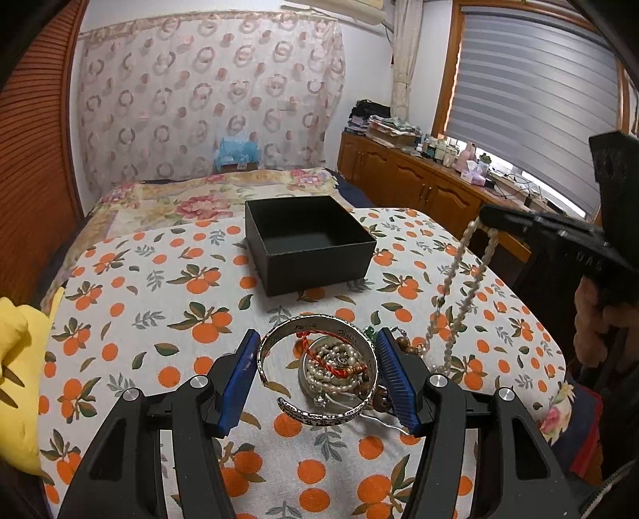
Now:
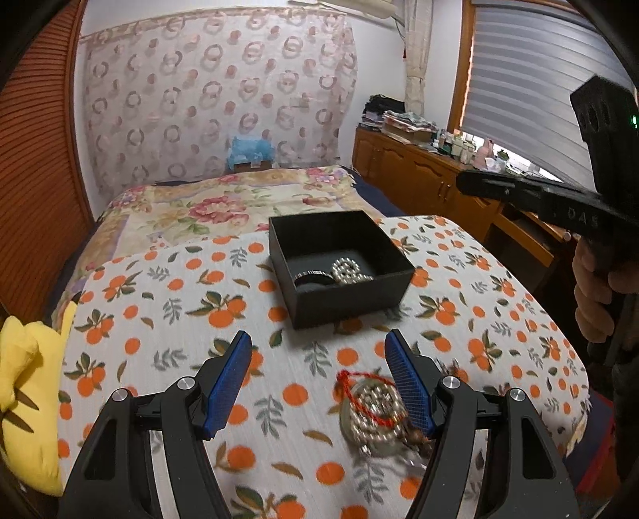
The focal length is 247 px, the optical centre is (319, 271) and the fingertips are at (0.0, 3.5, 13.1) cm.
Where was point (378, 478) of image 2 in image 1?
[336, 434]
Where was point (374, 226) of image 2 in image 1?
[343, 211]
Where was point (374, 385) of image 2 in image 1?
[333, 344]
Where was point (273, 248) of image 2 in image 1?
[249, 228]
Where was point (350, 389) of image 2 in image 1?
[309, 345]
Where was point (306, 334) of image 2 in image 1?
[272, 300]
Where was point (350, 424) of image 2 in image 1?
[306, 375]
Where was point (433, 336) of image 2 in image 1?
[394, 307]
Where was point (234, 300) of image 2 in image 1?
[210, 271]
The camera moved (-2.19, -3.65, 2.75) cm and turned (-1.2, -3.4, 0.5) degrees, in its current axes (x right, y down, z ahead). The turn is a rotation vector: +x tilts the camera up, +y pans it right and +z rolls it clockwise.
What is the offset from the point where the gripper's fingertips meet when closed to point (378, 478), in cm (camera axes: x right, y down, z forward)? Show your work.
In image 1: (336, 434)
Lens distortion: too large to triangulate
Depth ~ 13.5 cm
Right of the camera ~ 4.6 cm
Down from the camera ~ 15.9 cm
From the fingertips = (right, down, depth) - fingertips = (4.6, 15.9, 13.5) - (0.0, 3.5, 13.1) = (4.6, 12.4, 0.4) cm
Between the fingers? no
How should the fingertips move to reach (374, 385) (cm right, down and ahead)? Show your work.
In image 1: (333, 344)
Lens distortion: too large to triangulate
Depth ~ 19.1 cm
Right of the camera ~ 4.7 cm
Down from the camera ~ 9.7 cm
From the fingertips = (right, down, depth) - fingertips = (4.7, 9.7, 19.1) - (0.0, 3.5, 13.1) = (4.7, 6.2, 6.0) cm
Between the fingers? no
